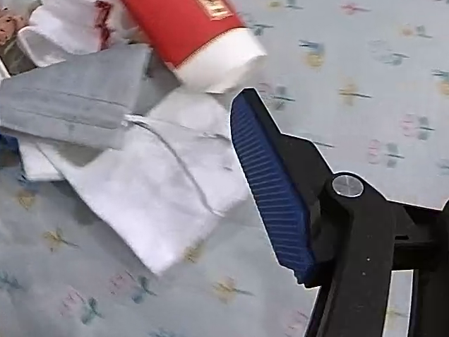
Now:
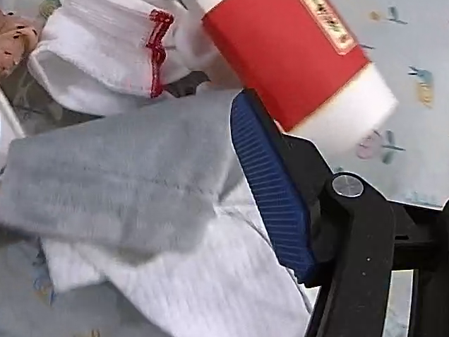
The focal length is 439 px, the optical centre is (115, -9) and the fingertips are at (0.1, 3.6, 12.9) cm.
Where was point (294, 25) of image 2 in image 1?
[181, 3]
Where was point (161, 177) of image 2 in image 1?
[92, 95]
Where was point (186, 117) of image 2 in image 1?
[108, 57]
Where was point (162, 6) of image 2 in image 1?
out of view
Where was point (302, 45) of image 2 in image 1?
[186, 15]
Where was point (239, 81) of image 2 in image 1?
[148, 42]
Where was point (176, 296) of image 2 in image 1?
[113, 195]
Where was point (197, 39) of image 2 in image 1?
[124, 17]
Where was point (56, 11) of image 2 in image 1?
[37, 8]
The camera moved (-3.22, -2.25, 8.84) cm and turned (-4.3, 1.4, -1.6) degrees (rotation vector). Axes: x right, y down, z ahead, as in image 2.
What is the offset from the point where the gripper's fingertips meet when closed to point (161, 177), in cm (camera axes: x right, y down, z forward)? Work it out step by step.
Same point in image 1: (92, 95)
Lens distortion: too large to triangulate
Depth ≈ 12.7 cm
Right of the camera ≈ 1.4 cm
Down from the camera ≈ 5.8 cm
Offset = (right, down, depth) − fingertips = (1.4, 5.8, 12.7) − (0.1, 3.6, 12.9) = (1.3, 2.2, -0.2) cm
Would the fingertips close on that exact spot? no
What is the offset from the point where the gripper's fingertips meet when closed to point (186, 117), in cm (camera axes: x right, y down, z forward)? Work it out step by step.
Same point in image 1: (108, 57)
Lens distortion: small
With the camera's turn undone = (108, 57) rotated by (4.3, -1.4, 1.6) degrees = (96, 23)
Disparity in y = 23 − 117 = -94 px
Pixels from centre = 23 − (-9) = 32 px
Depth = (focal length × move down − pixels from centre × move ahead) ÷ disparity = (439 × (-2.25) − 32 × 8.84) ÷ (-94) = (-987.75 − 282.88) ÷ (-94) = -1270.63 ÷ (-94) = 13.5 cm
Right of the camera ≈ 2.3 cm
Down from the camera ≈ 4.0 cm
Offset = (right, down, depth) − fingertips = (2.3, 4.0, 13.5) − (0.1, 3.6, 12.9) = (2.2, 0.4, 0.6) cm
Would the fingertips close on that exact spot? maybe
